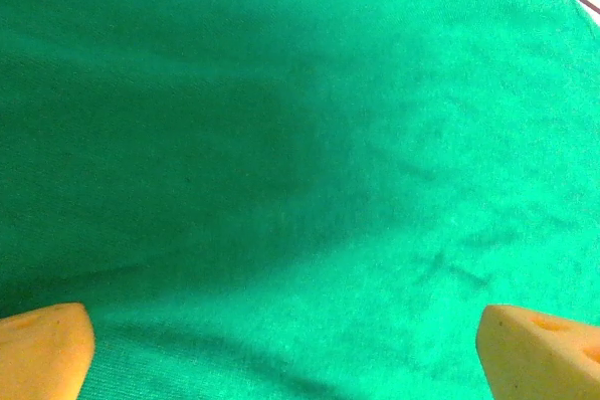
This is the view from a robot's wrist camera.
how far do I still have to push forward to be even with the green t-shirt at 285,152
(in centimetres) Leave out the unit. 4.5
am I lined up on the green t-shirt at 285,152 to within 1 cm no
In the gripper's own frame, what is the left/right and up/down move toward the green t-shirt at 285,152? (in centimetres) 0.1 right and 2.5 up
